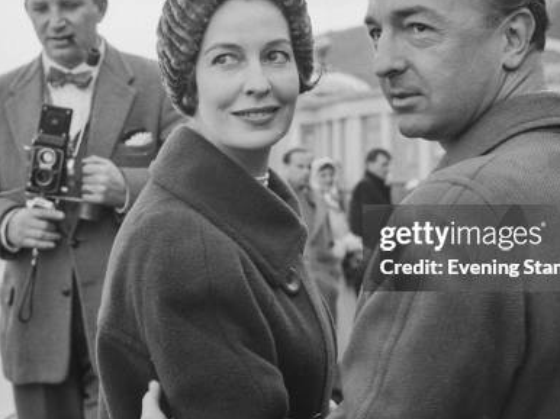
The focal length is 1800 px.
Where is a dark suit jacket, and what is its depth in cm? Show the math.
Pixel: (7, 176)
Opposite edges: (10, 379), (109, 45)
Size in pixels = √((109 − 10)² + (379 − 45)²) = 348 px
Physical size ≈ 75.6 cm
Distance = focal length × physical size ÷ size in pixels = 1800 × 75.6 ÷ 348 = 391.0 cm
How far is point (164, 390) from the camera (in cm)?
272.3
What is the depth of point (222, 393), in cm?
270.0
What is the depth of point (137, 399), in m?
2.792
